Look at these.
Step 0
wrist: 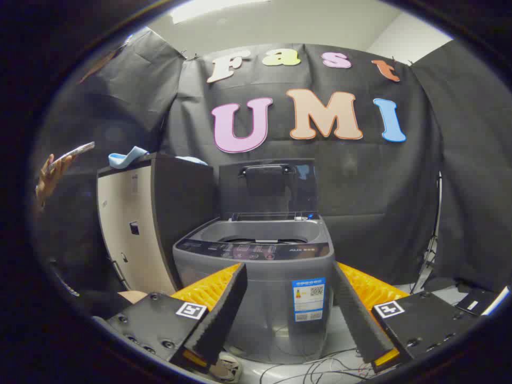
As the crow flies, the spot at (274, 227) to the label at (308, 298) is 0.257 m.
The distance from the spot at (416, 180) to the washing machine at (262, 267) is 0.866 m.
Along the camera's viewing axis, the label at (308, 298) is 0.249 m out.
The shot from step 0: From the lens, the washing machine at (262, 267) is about 0.261 m away.
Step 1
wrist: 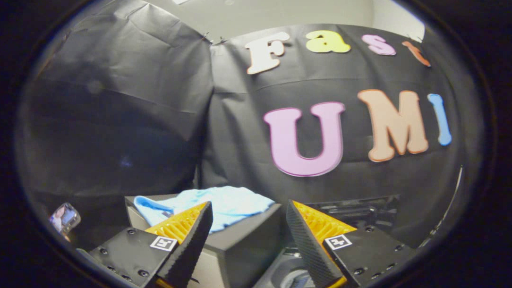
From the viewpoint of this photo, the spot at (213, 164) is 0.627 m away.
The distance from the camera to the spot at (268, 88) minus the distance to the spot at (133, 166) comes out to 0.260 m.
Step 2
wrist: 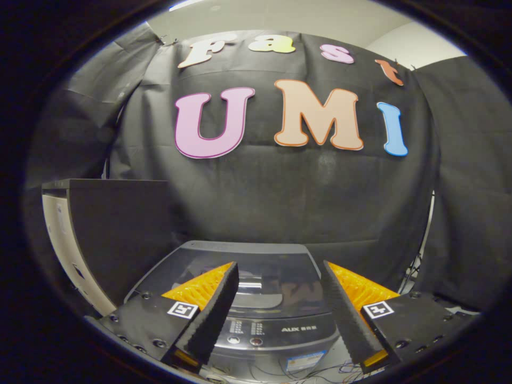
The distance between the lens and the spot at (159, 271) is 0.313 m.
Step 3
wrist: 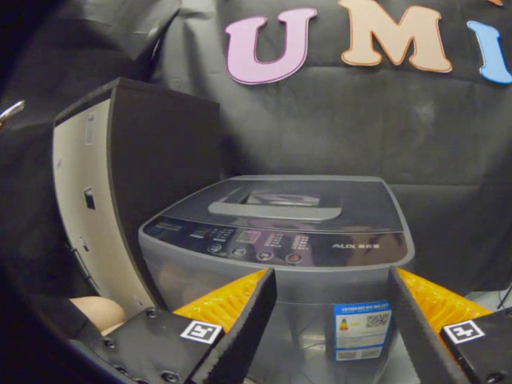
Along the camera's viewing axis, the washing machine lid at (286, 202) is 0.359 m out.
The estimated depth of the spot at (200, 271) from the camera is 0.226 m.
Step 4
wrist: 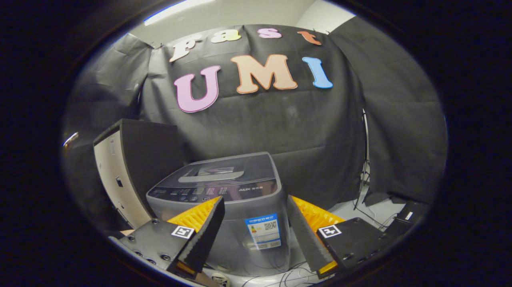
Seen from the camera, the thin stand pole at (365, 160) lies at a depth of 0.792 m.
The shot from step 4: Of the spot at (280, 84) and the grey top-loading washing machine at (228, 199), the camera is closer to the grey top-loading washing machine at (228, 199).
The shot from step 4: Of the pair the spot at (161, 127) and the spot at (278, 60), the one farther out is the spot at (278, 60).
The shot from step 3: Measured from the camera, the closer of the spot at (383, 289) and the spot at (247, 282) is the spot at (247, 282).
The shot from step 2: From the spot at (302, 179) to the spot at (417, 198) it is 0.584 m.
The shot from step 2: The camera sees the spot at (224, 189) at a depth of 0.576 m.
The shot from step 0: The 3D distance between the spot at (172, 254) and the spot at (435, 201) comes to 1.201 m.
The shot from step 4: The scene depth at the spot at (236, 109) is 0.640 m.
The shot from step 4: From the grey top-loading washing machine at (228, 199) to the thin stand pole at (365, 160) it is 1.084 m.
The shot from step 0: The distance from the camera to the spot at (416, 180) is 0.593 m.
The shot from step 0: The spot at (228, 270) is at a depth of 0.136 m.
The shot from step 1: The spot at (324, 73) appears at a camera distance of 0.543 m.
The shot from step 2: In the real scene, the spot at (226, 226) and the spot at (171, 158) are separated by 0.350 m, point to point.
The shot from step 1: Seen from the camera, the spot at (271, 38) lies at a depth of 0.671 m.
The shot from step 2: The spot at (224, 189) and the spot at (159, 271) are 0.360 m apart.
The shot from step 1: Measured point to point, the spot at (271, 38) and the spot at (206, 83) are 0.476 m apart.
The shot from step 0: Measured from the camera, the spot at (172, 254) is 0.334 m away.
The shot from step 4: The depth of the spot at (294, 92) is 0.644 m.
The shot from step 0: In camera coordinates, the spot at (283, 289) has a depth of 0.254 m.
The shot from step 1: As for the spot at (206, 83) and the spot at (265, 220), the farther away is the spot at (206, 83).
